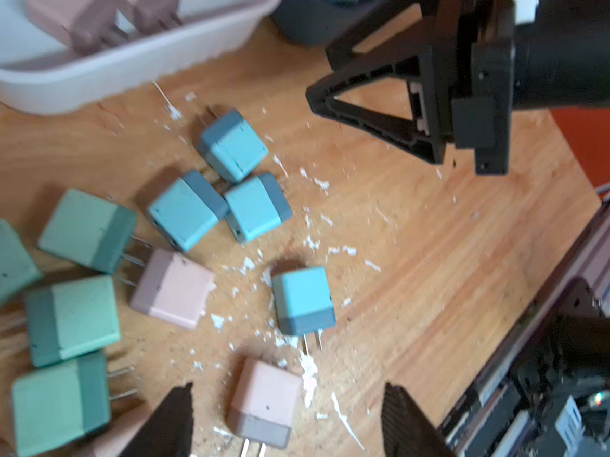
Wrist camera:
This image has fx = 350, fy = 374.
Give the depth of the worktop at (427, 253) relative to the camera. (in inches) Answer in a sentence.
From the viewpoint of this photo, the worktop at (427, 253) is 15.1 inches away.
Does the spot at (465, 243) appear closer to the camera than the spot at (150, 343) in this picture?
no
Is the camera more than 31 inches away from the spot at (389, 251)?
no
is the spot at (494, 379) closer than 6.8 inches to the camera
no
Say how far the worktop at (427, 253) is from the spot at (494, 379). (in inches) Answer in a sentence.
A string stretched from the worktop at (427, 253) to the spot at (494, 379) would measure 5.7 inches.
Can you measure the spot at (81, 386) to the spot at (389, 251)? (in inches) Answer in a sentence.
The spot at (81, 386) and the spot at (389, 251) are 10.8 inches apart.
Camera-to-spot at (22, 243) range? (in inches) Answer in a sentence.
In this image, the depth of the spot at (22, 243) is roughly 7.9 inches.
What's the z-distance of the spot at (81, 386) from the camera? (in inches) Tell me briefly.
The scene depth at the spot at (81, 386) is 7.8 inches.
